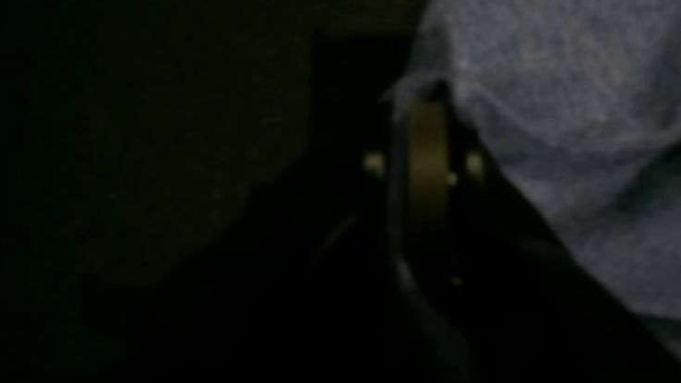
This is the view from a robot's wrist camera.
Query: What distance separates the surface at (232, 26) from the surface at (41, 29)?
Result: 7.1 centimeters.
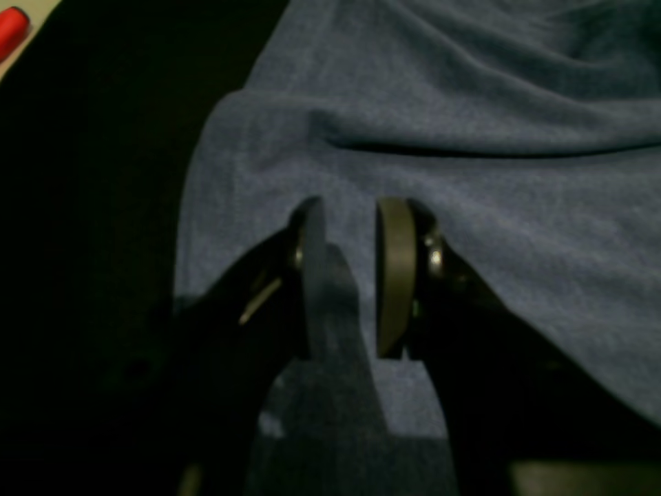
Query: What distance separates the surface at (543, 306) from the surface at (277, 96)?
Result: 17.2 centimeters.
